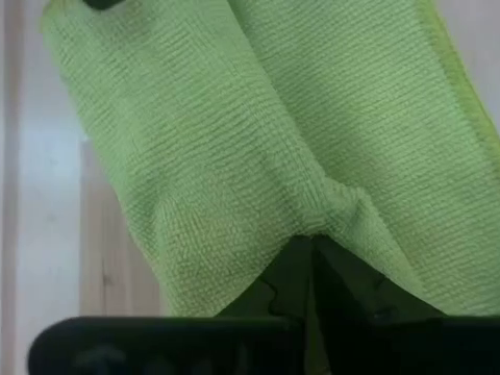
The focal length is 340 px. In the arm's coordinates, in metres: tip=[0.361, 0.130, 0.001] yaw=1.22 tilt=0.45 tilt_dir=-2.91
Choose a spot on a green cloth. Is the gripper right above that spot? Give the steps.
Green cloth: at (334, 167)
Going straight down, the gripper lands at: (315, 243)
Gap right in the picture: about 0.006 m
Gap up in the picture: about 0.027 m
Picture right, in the arm's axes = (cos(yaw), sin(yaw)) = (cos(1.22), sin(1.22)) = (0.344, 0.939)
Picture up, in the arm's axes = (-sin(yaw), cos(yaw)) = (-0.939, 0.344)
Move = gap right * picture right + gap up * picture up = 0.006 * (0.344, 0.939) + 0.027 * (-0.939, 0.344) = (-0.023, 0.015) m
Goal = tip + move = (0.361, 0.130) + (-0.023, 0.015) = (0.338, 0.145) m
Distance to move = sqrt((-0.023)^2 + 0.015^2) = 0.027 m
Lined up (within 0.02 m)? 0.027 >= 0.02, so no
